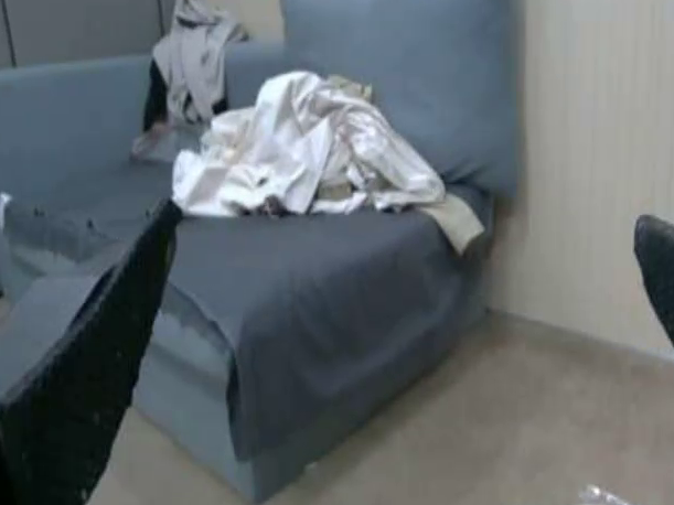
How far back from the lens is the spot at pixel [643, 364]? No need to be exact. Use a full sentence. The spot at pixel [643, 364] sits 1.08 meters from the camera.
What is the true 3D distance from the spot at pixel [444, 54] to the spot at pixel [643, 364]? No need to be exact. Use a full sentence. Between the spot at pixel [444, 54] and the spot at pixel [643, 364], the distance is 0.64 meters.
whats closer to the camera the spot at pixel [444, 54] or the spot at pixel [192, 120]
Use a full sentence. Of the spot at pixel [444, 54] and the spot at pixel [192, 120], the camera is closer to the spot at pixel [444, 54].
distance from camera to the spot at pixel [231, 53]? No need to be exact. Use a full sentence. In this image, the depth of the spot at pixel [231, 53] is roughly 1.65 meters.
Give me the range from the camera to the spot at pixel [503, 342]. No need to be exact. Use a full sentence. The camera sees the spot at pixel [503, 342] at a depth of 1.23 meters.
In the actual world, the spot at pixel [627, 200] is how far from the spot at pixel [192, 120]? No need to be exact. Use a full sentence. The segment joining the spot at pixel [627, 200] and the spot at pixel [192, 120] has a length of 1.30 meters.
